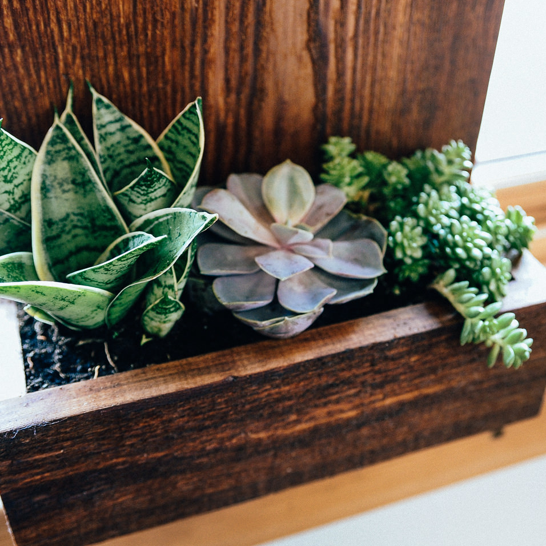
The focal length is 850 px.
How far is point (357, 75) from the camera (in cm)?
42.2
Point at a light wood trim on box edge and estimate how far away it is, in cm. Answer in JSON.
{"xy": [200, 366], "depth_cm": 36.2}
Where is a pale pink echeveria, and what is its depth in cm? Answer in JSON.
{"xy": [286, 249], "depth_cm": 38.9}
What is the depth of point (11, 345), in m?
0.375
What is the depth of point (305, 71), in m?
0.412
